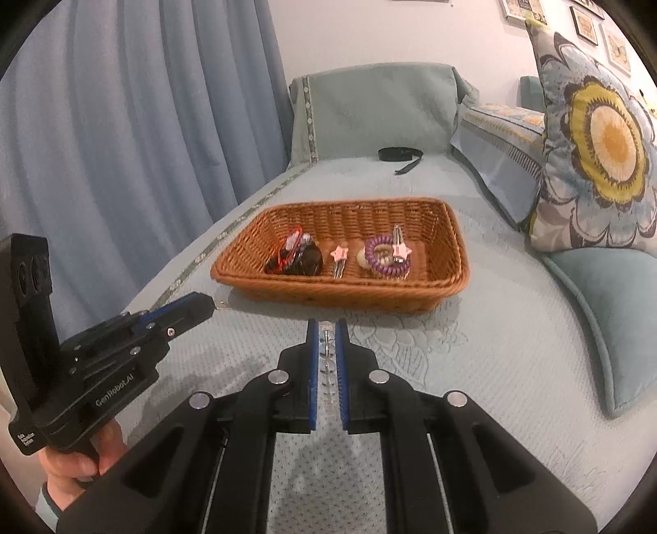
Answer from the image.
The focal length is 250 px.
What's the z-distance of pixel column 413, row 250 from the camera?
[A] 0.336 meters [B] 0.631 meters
A
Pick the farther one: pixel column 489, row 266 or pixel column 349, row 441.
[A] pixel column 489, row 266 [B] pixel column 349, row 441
A
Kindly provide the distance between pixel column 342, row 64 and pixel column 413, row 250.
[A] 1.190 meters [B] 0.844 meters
A
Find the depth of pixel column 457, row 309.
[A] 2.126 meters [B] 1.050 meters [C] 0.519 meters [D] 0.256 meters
D
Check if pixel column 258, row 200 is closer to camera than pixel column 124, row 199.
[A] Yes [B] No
B
